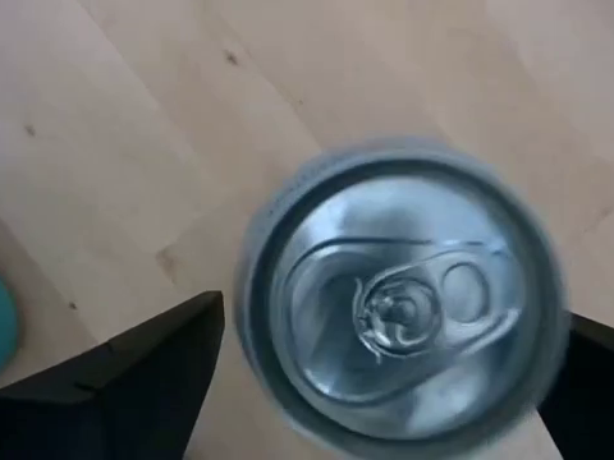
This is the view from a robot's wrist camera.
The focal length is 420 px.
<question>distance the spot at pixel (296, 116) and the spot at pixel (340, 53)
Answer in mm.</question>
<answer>36mm.</answer>
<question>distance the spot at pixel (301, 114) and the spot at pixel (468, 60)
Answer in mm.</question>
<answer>80mm.</answer>
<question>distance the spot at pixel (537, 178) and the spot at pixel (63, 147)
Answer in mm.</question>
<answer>222mm.</answer>
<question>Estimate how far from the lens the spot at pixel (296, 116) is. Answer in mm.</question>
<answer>191mm.</answer>
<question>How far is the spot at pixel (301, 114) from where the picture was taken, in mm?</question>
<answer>191mm.</answer>
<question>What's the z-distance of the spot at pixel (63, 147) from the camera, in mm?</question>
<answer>200mm.</answer>
